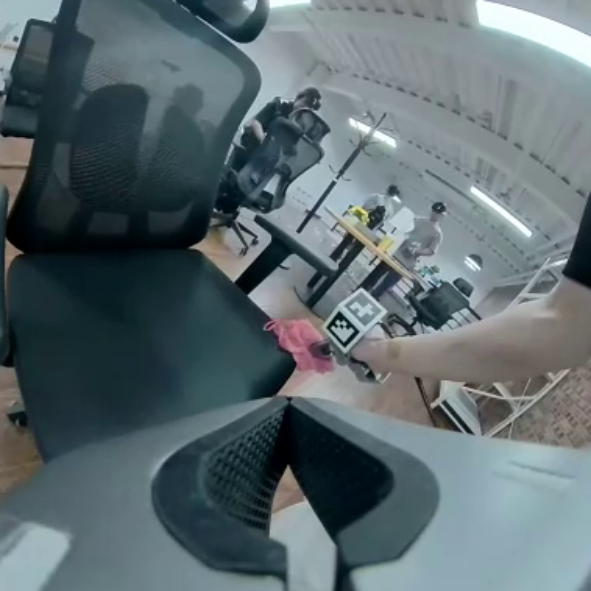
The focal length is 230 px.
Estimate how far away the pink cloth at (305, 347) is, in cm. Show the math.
Real size ~ 15.3 cm
Edges: (283, 320), (325, 372)
Apparent size = sqrt((325 - 283)**2 + (372 - 320)**2) = 67 px
Distance from the camera = focal length * real size / apparent size = 230 * 15.3 / 67 = 52.5 cm
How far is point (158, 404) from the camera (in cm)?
28.3
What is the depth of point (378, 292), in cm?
283.9
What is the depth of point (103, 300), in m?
0.35
